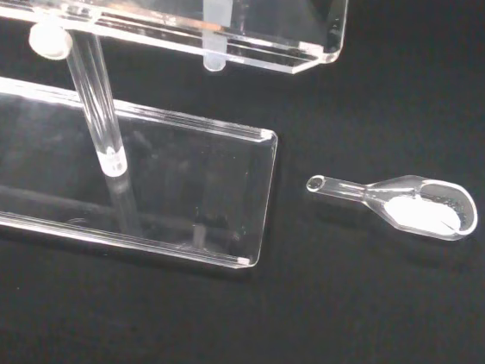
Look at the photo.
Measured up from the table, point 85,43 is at 0.13 m.
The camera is 0.31 m above the table.
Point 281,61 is 0.18 m above the table.
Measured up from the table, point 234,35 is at 0.18 m.
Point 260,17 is 0.18 m above the table.
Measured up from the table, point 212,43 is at 0.18 m.
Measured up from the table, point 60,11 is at 0.18 m.
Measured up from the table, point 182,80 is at 0.00 m.
